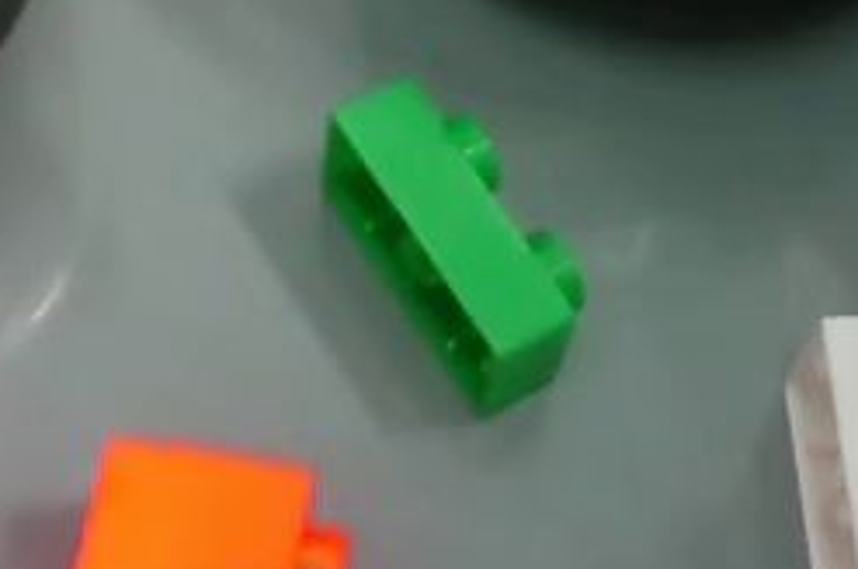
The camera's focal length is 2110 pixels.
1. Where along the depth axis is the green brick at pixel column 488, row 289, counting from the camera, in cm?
Estimated at 19.2 cm.
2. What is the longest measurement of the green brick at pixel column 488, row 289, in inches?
Around 1.2 in, longest side.
